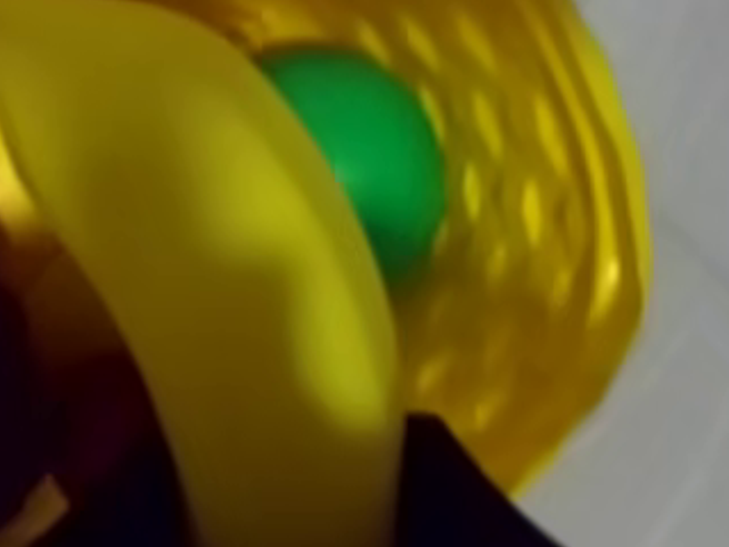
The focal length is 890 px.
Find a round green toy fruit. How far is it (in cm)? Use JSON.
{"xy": [358, 110], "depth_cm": 20.2}
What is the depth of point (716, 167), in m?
0.292
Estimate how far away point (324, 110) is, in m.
0.200
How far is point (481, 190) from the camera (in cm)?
21.0
